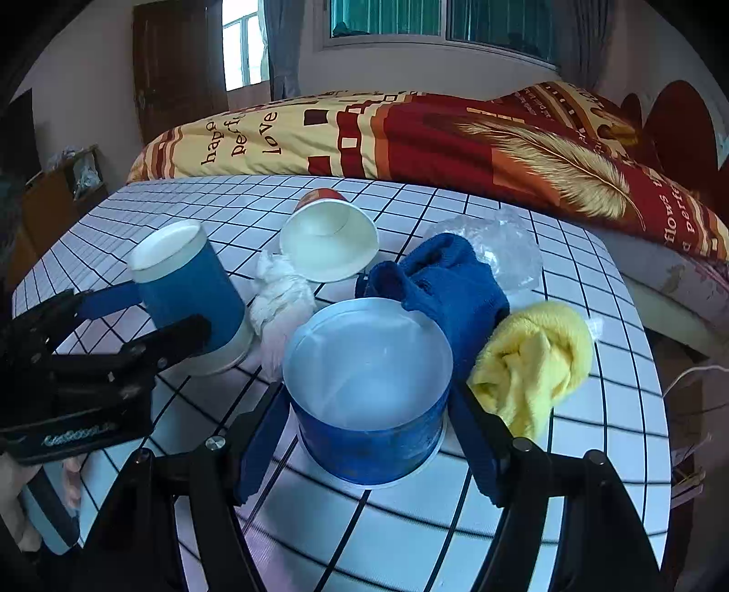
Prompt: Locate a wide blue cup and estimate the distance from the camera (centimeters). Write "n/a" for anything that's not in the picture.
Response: (369, 392), 10.0 cm

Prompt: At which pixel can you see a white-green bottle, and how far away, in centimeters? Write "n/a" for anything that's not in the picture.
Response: n/a

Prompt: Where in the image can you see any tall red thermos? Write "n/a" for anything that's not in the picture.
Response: n/a

